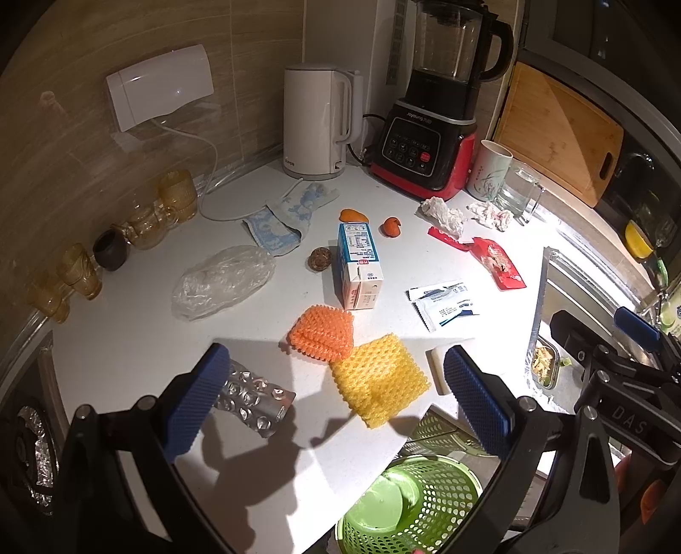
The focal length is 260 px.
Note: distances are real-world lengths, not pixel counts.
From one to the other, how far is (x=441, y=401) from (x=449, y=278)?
7.90 inches

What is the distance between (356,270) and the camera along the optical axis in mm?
313

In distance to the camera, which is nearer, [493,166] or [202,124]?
[202,124]

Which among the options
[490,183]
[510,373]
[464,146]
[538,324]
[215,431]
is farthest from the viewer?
[490,183]

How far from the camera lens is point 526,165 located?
0.475 m

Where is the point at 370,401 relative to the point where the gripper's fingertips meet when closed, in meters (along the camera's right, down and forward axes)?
(0.039, 0.101, 0.133)

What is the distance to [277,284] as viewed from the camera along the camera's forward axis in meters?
0.371

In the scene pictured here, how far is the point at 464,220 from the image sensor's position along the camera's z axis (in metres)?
0.485

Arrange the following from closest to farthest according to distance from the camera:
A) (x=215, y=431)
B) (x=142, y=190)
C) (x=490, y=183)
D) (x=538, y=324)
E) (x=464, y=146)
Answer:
(x=215, y=431) < (x=538, y=324) < (x=142, y=190) < (x=464, y=146) < (x=490, y=183)

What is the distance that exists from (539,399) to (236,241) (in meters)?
0.548

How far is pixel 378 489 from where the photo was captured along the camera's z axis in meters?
0.501

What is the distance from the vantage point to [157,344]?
0.964 feet

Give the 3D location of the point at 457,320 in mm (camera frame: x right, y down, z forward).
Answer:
(175, 61, 347)

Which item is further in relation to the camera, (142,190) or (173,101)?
(142,190)

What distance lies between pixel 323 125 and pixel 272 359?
0.435m

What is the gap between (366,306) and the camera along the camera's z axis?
344 mm

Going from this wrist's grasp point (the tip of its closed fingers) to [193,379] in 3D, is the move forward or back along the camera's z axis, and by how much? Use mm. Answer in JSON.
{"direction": "back", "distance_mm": 53}

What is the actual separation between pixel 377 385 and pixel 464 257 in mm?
289

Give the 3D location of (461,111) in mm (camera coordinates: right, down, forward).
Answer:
(248, -327, 398)

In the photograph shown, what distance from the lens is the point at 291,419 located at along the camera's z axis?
256 mm

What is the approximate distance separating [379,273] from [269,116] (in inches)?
19.67

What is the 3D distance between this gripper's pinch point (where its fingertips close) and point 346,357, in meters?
0.165

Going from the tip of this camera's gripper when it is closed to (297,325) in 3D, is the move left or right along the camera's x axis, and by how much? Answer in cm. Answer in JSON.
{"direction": "left", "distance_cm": 4.4}

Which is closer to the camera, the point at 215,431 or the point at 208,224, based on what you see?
the point at 215,431

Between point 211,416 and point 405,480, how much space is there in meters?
0.546

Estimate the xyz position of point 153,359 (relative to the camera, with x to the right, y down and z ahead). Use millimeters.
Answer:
(-248, 111, 280)

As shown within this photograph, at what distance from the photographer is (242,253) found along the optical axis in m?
0.374
